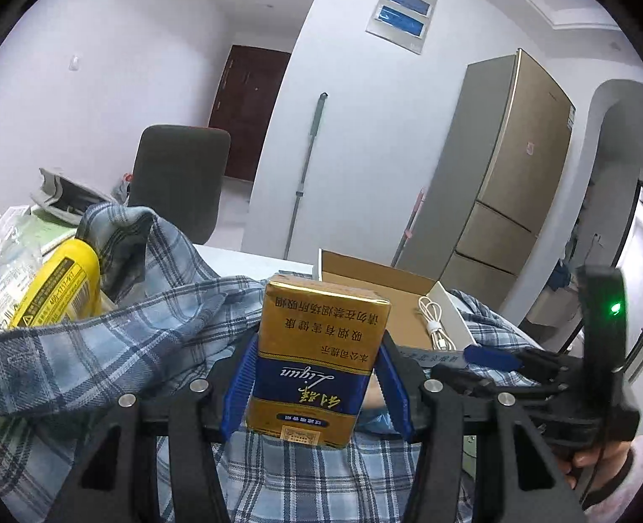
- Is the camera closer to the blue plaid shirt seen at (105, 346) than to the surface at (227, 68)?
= Yes.
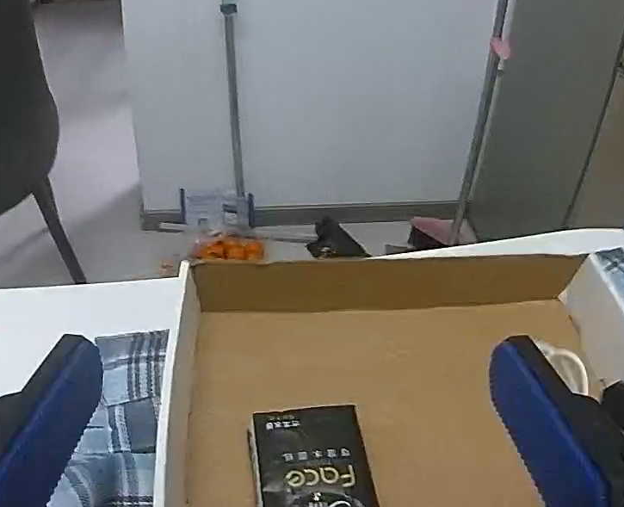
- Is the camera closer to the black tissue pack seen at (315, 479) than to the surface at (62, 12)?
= Yes.
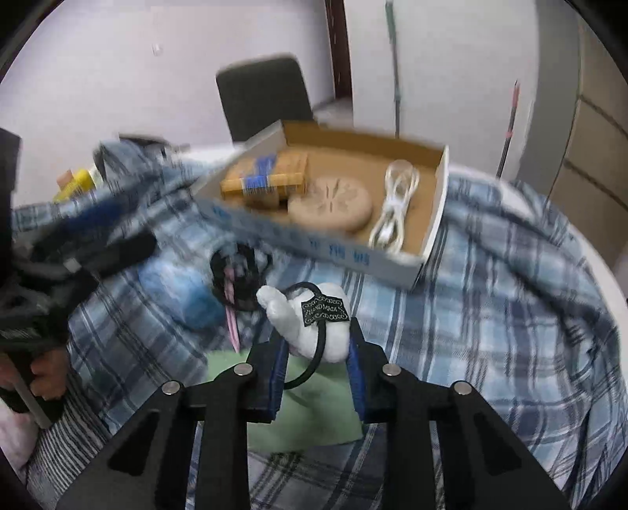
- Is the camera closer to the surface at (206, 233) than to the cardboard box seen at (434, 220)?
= No.
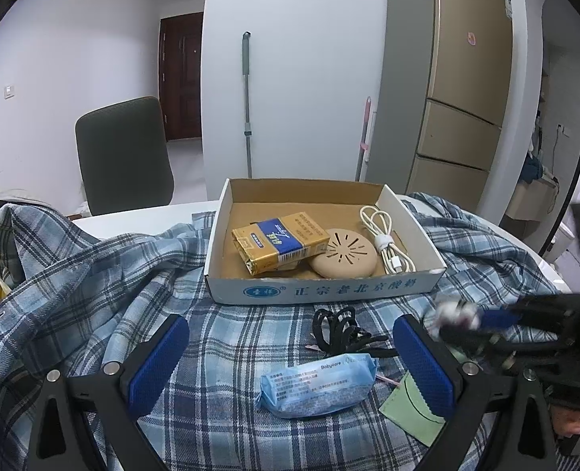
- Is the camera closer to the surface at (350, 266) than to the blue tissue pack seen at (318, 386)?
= No.
